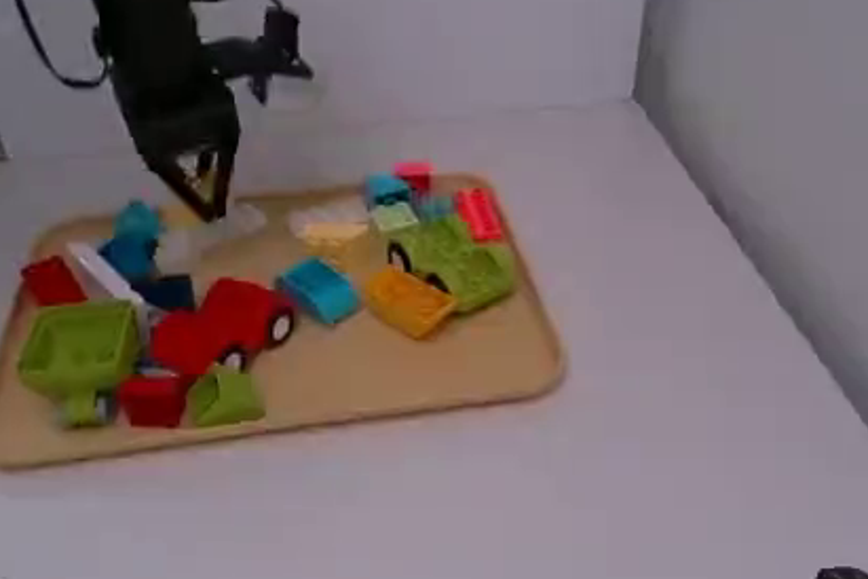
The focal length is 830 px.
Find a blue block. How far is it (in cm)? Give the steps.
Location: (315, 286)
Opposite edges: (302, 310), (339, 273)
Apparent size = sqrt((339 - 302)^2 + (310 - 273)^2) = 52 px
Actual size ≈ 3.8 cm
Distance = focal length * actual size / apparent size = 830 * 3.8 / 52 = 60.7 cm
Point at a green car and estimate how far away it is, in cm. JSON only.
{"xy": [438, 252], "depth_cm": 60.9}
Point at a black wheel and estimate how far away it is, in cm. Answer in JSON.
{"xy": [284, 322], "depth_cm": 57.1}
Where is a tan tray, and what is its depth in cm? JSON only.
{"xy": [353, 370], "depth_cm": 55.0}
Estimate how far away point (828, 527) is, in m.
0.45
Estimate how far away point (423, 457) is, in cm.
49.5
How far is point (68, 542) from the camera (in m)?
0.46
